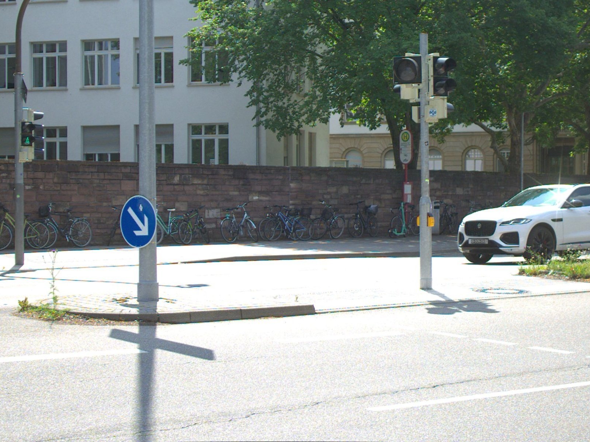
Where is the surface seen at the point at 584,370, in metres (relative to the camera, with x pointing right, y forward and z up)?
(2.47, 10.83, -1.27)

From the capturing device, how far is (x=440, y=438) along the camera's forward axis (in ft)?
25.6

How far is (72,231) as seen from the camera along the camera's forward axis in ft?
107

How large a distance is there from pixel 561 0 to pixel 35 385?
33.6 m

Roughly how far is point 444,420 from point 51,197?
2507cm

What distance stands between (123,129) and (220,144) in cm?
487

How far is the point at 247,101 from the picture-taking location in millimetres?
49592

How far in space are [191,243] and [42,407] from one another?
26757 millimetres

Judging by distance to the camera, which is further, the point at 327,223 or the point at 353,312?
the point at 327,223

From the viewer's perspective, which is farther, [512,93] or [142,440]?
[512,93]

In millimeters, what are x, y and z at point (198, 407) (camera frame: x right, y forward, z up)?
(-660, 8676, -1272)

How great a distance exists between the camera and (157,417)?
8233 mm

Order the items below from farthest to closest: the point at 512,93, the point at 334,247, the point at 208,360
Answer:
the point at 512,93, the point at 334,247, the point at 208,360

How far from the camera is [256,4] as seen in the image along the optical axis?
1800 inches

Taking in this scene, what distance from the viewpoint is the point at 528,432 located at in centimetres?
799

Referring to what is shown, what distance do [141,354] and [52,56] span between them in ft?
140

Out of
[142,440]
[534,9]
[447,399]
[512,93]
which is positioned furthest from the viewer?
[512,93]

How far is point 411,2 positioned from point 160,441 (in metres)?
32.9

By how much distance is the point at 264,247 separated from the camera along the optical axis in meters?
34.6

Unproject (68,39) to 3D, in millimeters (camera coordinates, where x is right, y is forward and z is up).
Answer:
(-9312, 51685, 7428)

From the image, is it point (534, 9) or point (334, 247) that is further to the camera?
point (534, 9)

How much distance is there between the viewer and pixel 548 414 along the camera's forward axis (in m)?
8.69

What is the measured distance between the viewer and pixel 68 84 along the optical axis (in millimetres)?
51901
